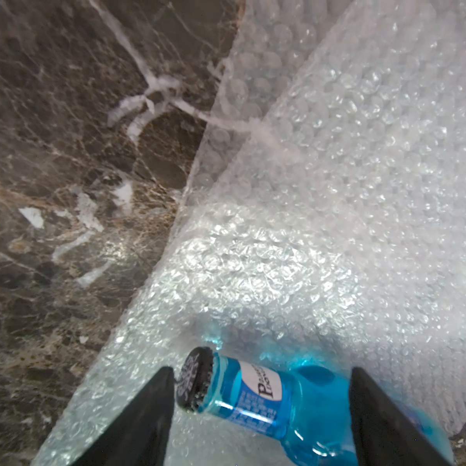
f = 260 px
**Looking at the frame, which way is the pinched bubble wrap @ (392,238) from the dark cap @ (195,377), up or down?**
Up

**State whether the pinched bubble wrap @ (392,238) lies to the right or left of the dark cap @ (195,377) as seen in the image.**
Right

